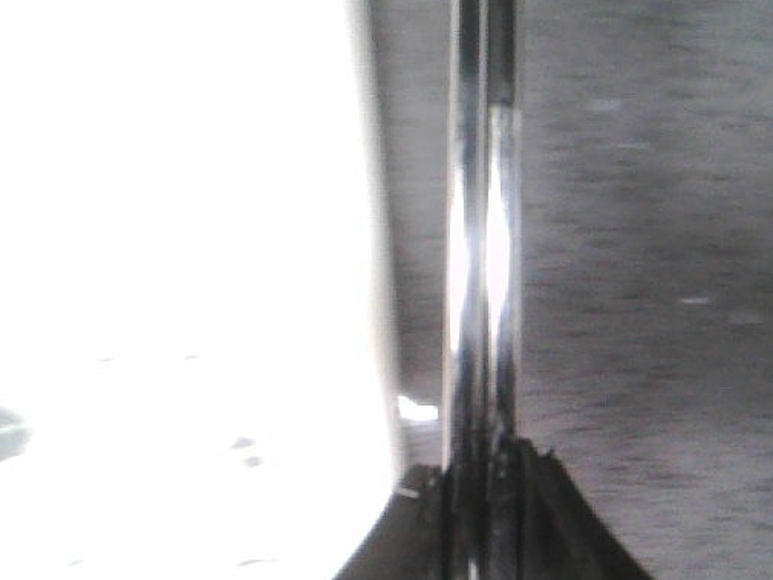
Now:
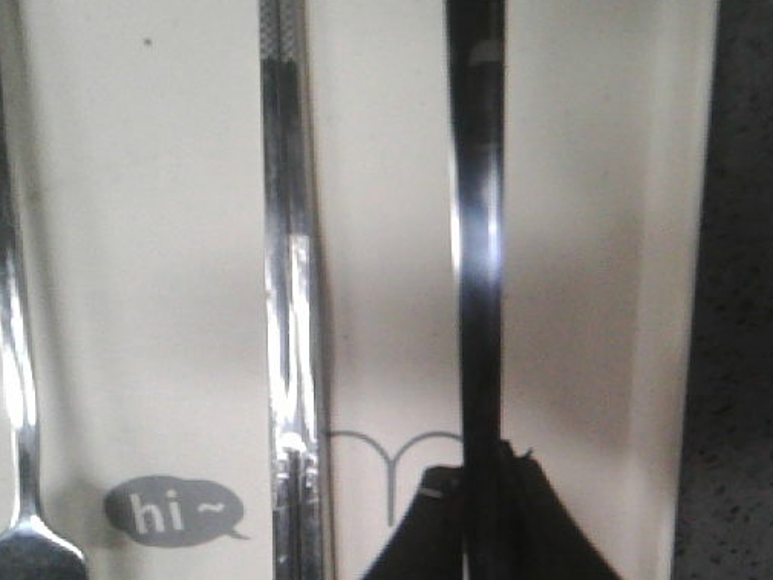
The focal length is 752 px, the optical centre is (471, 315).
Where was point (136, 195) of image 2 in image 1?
out of view
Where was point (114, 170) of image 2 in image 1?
out of view
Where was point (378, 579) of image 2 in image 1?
on the gripper
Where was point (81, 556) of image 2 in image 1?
out of view
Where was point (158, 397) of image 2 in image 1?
out of view
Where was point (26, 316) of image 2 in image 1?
out of view
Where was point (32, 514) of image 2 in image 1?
out of view
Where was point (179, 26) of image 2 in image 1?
out of view
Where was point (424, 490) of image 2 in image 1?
on the gripper
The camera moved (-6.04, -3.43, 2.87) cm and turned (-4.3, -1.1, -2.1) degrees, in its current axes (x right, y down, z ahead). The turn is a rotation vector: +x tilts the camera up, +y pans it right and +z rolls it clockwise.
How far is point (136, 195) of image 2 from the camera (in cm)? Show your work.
In image 1: out of view, so can't triangulate
Depth ≈ 16.2 cm
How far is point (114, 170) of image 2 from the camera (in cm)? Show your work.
In image 1: out of view, so can't triangulate
Depth ≈ 16.1 cm
